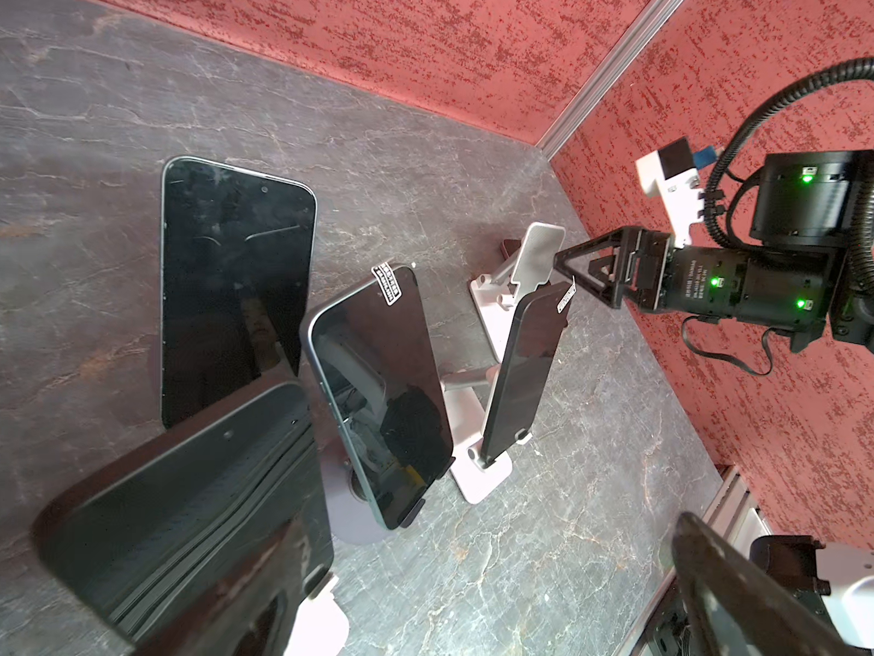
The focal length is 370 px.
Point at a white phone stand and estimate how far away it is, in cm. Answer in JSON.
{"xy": [496, 292], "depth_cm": 49.3}
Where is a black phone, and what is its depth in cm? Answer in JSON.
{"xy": [539, 317], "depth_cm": 26.9}
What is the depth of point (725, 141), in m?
0.63
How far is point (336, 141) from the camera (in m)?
0.45
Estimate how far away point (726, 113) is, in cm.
62.6
